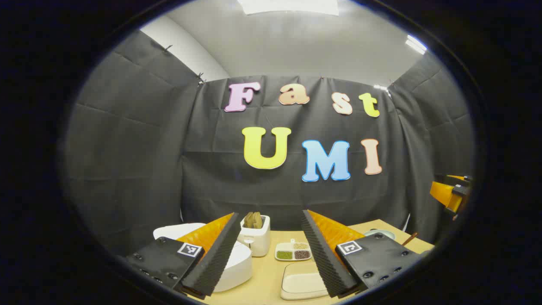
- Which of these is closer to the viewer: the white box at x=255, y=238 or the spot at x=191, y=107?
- The white box at x=255, y=238
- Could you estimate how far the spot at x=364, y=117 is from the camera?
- 89.5 centimeters
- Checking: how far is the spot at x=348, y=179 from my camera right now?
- 80.4 centimeters
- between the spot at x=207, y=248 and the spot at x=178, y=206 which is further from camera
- The spot at x=178, y=206
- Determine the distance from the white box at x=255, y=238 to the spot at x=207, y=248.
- 49.7 centimeters
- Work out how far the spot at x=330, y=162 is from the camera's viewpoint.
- 86.5 centimeters
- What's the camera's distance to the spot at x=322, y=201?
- 80.6 centimeters
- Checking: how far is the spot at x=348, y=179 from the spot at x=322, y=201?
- 24.4 centimeters
